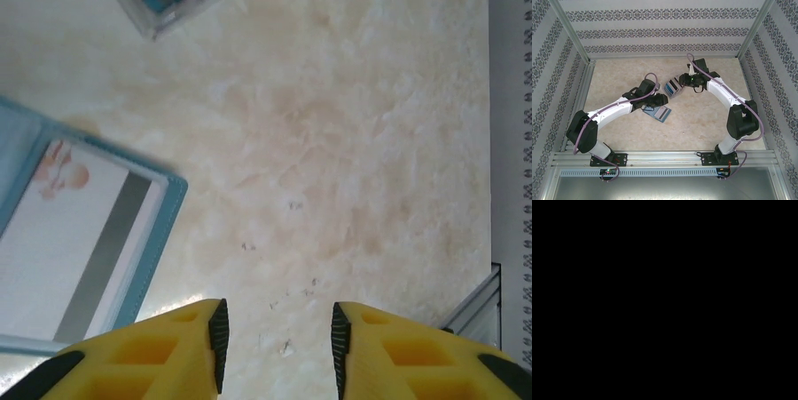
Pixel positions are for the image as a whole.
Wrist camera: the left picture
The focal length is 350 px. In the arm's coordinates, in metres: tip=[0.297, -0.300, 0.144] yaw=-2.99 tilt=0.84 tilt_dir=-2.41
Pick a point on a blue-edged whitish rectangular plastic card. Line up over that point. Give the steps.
Blue-edged whitish rectangular plastic card: at (81, 241)
Spot straight below the gripper: (123, 249)
Gap right in the picture ≈ -0.020 m
Gap up in the picture ≈ 0.006 m
Picture right, in the arm's axes = (cos(yaw), sin(yaw)) = (cos(-2.99), sin(-2.99)) = (-0.989, -0.151)
Picture up, in the arm's axes = (-sin(yaw), cos(yaw)) = (0.151, -0.989)
Move = gap right × picture right + gap up × picture up = -0.020 × (-0.989, -0.151) + 0.006 × (0.151, -0.989) = (0.021, -0.003) m
Goal = tip + move = (0.297, -0.300) + (0.021, -0.003) = (0.318, -0.303) m
Length of the move = √(0.021² + (-0.003)²) = 0.021 m
Lined up before the move (within 0.02 m)? 0.021 ≥ 0.02, so no
